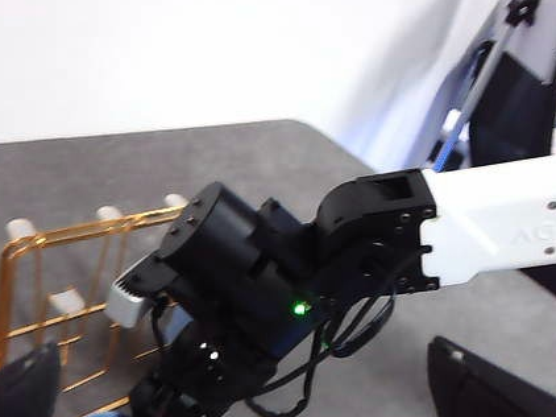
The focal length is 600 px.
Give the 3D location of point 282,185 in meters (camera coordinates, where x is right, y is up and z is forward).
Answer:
(0.008, 0.039, 1.018)

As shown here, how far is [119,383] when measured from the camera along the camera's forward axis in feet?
1.903

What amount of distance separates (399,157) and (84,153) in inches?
38.48

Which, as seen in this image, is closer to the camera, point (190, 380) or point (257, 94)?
point (190, 380)

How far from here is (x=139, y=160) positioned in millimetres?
944

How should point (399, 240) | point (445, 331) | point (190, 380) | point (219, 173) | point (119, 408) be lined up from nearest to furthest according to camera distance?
point (399, 240) < point (190, 380) < point (119, 408) < point (445, 331) < point (219, 173)

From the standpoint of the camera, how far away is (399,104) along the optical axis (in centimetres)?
151.3

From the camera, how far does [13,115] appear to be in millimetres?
863

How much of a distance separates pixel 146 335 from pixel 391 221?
15.05 inches

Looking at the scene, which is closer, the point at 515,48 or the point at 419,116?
the point at 515,48

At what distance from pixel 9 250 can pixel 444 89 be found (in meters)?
1.368

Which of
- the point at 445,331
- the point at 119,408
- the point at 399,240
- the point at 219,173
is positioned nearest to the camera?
the point at 399,240

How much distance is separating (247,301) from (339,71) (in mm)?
987

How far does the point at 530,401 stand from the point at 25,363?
0.091 meters

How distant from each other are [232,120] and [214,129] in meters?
0.063

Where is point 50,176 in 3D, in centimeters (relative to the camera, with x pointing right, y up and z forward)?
(-32.2, 4.6, 83.6)

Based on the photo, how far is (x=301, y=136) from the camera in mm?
1211

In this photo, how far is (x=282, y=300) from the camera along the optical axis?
37.4cm

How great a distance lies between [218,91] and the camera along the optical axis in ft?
3.602

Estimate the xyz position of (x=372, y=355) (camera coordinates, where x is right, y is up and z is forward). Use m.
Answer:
(0.115, -0.180, 0.729)

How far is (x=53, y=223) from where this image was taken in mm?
752

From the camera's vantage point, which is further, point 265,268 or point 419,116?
point 419,116

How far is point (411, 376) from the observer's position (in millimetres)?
717
